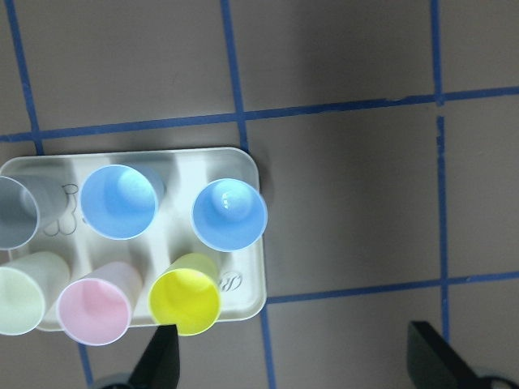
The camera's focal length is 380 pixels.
(1) Left or right of the gripper: the yellow cup?
Solution: left
(2) Please estimate how far the yellow cup lies ahead of the gripper tips along its pointing axis.
Solution: about 26.9 cm
(3) How far past the fingertips, in the pointing direction, is the tray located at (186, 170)?
Solution: about 29.6 cm
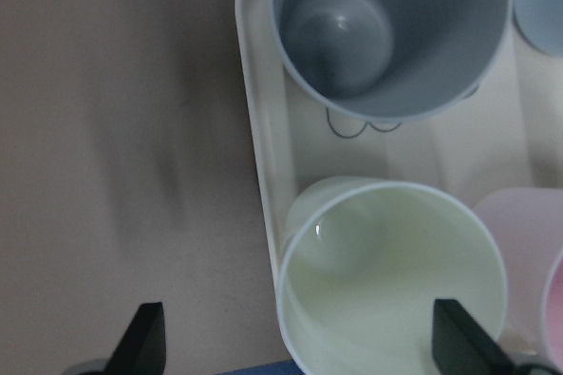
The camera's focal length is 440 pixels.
(4) Left or right of the gripper: the tray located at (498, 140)?
Solution: right
(5) Please estimate how far the tray lies ahead of the gripper tips along its pointing axis.
Solution: about 7.0 cm
(6) How far past the fingertips, in the pointing direction, is the pink cup located at (523, 217)?
Solution: about 1.9 cm
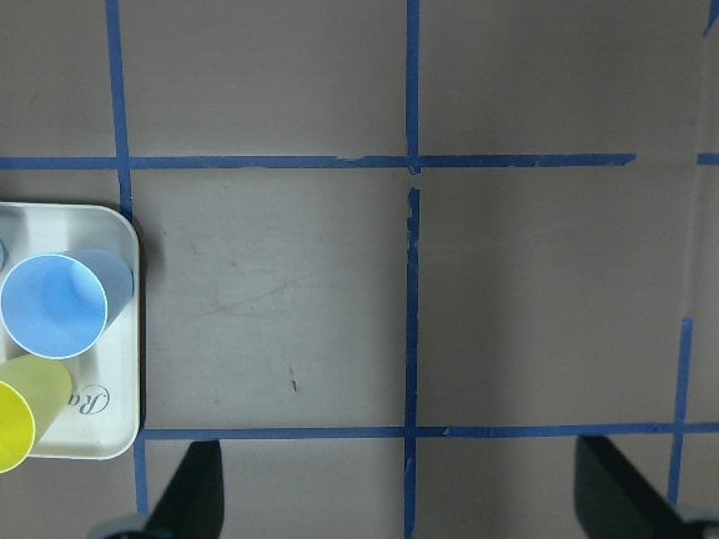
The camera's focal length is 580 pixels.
(7) Left or right of the gripper: the yellow cup?
Solution: left
(8) Please estimate how far the tray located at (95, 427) lies ahead of the gripper tips along its pointing axis.
Solution: about 33.0 cm
(9) How far past the fingertips, in the pointing direction, is the yellow cup?
Solution: about 29.7 cm
